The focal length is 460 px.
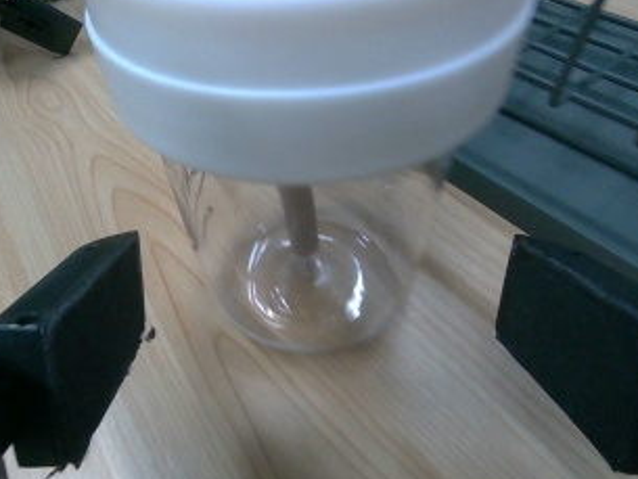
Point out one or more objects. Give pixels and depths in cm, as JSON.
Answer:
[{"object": "white lid", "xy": [310, 72], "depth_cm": 7.4}]

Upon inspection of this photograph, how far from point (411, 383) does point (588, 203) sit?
90mm

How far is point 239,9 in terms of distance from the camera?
67 mm

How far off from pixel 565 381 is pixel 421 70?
0.06 m

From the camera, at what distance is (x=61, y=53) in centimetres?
26.5

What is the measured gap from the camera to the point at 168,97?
0.08 metres

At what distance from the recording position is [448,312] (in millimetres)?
158

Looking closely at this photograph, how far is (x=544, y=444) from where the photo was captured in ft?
0.43

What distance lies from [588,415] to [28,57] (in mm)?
333

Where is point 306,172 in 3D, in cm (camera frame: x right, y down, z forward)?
(-0.3, -1.3, 8.6)

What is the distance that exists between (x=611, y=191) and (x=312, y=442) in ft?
0.44

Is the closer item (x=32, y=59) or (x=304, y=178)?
(x=304, y=178)

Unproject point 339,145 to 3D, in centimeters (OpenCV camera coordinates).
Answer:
(0.4, -1.7, 8.3)

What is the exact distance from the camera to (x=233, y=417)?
13.5 centimetres

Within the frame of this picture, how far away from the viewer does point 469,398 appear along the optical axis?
0.459ft

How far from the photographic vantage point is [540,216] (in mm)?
170

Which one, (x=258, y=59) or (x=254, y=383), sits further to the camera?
(x=254, y=383)

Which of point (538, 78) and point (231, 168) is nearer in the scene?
point (231, 168)
